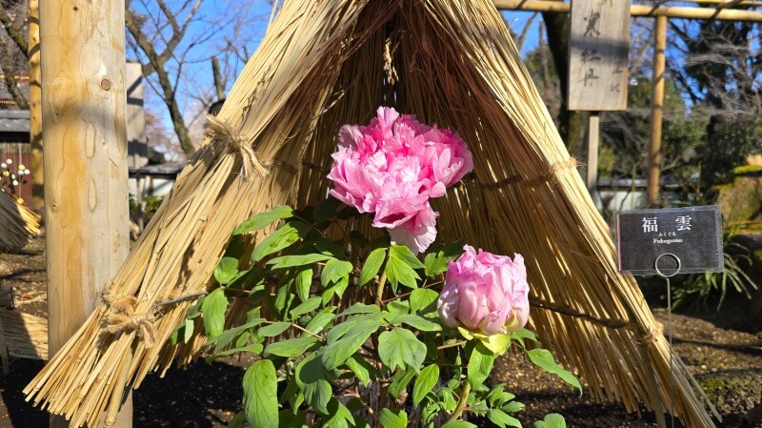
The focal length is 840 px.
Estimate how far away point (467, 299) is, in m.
0.929
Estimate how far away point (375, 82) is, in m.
1.393
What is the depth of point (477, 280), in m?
0.936
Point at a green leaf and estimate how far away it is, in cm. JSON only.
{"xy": [296, 260], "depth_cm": 106.2}
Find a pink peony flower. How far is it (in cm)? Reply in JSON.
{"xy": [398, 173], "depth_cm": 109.5}
